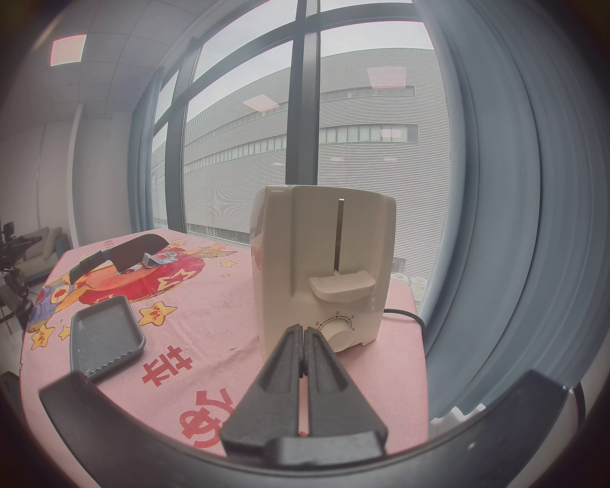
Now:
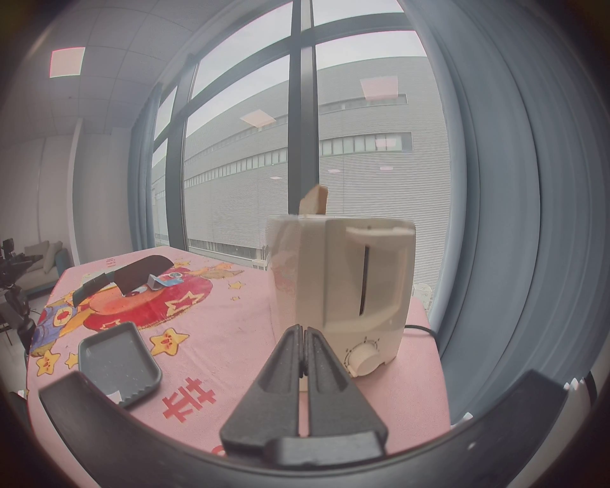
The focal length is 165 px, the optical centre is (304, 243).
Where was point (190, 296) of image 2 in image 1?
[182, 273]
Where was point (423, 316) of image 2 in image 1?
[411, 304]
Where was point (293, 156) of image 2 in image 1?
[291, 143]
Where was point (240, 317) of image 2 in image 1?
[227, 293]
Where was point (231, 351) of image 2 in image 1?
[213, 323]
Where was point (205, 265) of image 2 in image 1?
[199, 246]
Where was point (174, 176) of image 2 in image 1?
[175, 160]
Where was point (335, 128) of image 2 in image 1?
[340, 116]
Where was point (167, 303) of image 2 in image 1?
[159, 279]
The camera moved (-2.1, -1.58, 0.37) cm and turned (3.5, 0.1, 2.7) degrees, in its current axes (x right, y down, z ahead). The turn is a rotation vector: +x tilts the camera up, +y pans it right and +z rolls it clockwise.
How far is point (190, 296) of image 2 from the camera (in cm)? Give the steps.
Same point in image 1: (182, 273)
Lens distortion: too large to triangulate
Estimated depth ~ 29.9 cm
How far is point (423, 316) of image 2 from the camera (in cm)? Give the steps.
Same point in image 1: (411, 304)
Lens distortion: too large to triangulate
Estimated depth ~ 23.2 cm
